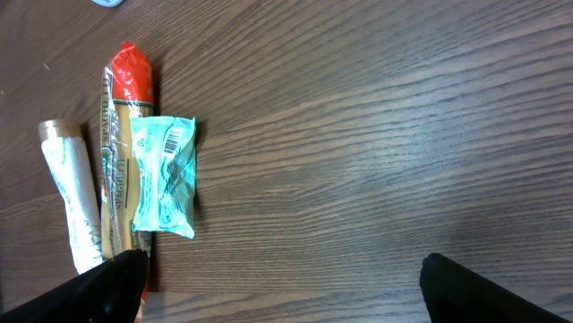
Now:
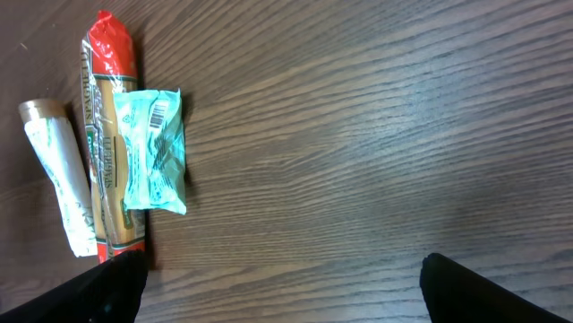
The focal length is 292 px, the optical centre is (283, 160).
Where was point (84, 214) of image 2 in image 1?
[91, 233]
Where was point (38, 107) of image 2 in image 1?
[56, 126]
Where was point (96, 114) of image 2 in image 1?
[112, 137]
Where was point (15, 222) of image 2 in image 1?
[21, 236]
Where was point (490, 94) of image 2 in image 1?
[492, 139]
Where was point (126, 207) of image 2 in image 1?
[135, 228]
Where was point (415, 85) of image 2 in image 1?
[421, 126]
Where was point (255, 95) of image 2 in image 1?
[267, 126]
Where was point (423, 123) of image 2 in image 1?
[428, 162]
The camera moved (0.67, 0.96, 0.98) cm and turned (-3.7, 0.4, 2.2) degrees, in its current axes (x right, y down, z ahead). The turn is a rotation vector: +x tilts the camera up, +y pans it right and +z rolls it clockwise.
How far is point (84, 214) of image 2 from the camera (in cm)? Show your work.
In image 1: (91, 233)
Lens distortion: small
Without the rotation = (91, 233) rotated by (3.7, -0.4, -2.2) degrees = (93, 221)
Disparity in x = 93 - 84 = 9 px, too small to triangulate
Depth by eye ≈ 37.1 cm
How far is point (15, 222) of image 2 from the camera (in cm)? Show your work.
In image 1: (21, 236)
Lens distortion: small
Without the rotation = (21, 236) rotated by (3.7, -0.4, -2.2) degrees = (24, 226)
Disparity in x = 24 - 15 = 9 px, too small to triangulate
Depth by eye ≈ 51.4 cm
